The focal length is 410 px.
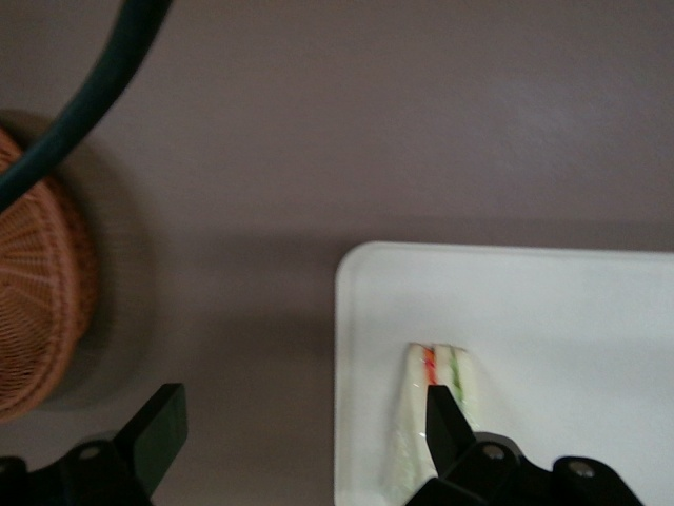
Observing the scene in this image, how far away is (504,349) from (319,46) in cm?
27.0

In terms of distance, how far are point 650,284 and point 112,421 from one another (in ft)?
1.599

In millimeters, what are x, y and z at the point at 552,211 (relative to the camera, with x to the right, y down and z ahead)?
(153, -34, 293)

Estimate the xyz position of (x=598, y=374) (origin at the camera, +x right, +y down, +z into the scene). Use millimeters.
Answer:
(195, 87, 305)

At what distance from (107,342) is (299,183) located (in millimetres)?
245

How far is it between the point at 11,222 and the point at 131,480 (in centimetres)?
38.5

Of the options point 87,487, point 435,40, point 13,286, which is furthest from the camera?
point 13,286

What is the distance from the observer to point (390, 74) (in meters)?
0.298

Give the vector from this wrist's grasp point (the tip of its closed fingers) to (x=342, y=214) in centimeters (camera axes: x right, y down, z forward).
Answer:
(1.4, -8.7, 16.1)

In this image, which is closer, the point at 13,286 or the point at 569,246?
the point at 569,246

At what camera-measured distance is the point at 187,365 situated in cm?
37.9

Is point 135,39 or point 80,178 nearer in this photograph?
point 135,39

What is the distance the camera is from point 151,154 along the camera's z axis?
347 mm

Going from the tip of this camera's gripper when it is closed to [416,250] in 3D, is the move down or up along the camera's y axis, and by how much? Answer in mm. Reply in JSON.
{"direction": "up", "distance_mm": 59}

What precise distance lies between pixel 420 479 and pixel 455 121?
0.291 meters

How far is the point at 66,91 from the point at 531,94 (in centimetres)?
37.8

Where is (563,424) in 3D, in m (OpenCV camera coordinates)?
(0.175, 0.129, 0.317)

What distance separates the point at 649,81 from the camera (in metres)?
0.267

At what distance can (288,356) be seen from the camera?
357 millimetres

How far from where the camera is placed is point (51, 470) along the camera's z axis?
0.104 metres

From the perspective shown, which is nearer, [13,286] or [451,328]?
[451,328]

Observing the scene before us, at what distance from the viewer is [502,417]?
0.325 m

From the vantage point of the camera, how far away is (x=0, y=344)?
400 mm

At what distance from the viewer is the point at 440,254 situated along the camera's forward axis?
312 millimetres

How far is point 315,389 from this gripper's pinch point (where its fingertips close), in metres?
0.205

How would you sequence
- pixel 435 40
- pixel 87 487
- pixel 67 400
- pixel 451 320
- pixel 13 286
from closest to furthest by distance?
1. pixel 87 487
2. pixel 435 40
3. pixel 451 320
4. pixel 13 286
5. pixel 67 400

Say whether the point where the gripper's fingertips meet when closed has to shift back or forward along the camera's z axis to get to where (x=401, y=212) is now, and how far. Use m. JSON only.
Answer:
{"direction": "forward", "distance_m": 0.151}
